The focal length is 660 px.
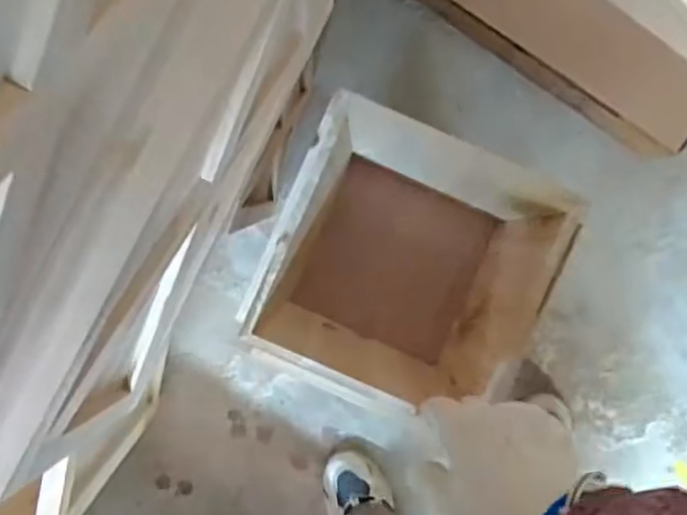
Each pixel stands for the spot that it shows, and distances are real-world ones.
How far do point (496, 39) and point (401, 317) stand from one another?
15.68 inches

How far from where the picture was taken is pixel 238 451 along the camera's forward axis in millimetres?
956

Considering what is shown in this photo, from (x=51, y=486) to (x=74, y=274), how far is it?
1.114 ft

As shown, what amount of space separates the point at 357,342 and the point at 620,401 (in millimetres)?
444

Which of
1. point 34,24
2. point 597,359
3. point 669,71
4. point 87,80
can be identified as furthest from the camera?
point 597,359

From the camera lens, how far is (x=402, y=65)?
3.133 ft

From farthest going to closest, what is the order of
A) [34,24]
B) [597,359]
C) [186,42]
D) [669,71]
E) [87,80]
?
[597,359], [669,71], [186,42], [87,80], [34,24]

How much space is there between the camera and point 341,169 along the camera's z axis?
0.724 metres

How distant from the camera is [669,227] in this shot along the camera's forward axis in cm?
92.5

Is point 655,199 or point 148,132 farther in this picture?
point 655,199

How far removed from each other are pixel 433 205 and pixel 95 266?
0.458 m

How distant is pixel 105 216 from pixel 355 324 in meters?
0.461

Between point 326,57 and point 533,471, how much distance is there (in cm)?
69.1

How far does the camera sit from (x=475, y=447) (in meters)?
0.409

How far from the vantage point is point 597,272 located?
923 mm

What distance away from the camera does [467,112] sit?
3.215 ft

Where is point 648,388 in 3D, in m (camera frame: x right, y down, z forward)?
(0.437, 0.188, 0.951)

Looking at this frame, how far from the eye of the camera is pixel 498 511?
39.4 cm

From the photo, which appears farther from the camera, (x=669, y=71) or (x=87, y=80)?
(x=669, y=71)

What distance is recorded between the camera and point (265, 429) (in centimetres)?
95.9

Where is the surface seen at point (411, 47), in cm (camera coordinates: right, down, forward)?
(9.6, -29.9, 94.6)

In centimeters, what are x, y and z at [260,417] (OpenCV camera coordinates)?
(-11.9, 23.2, 95.8)
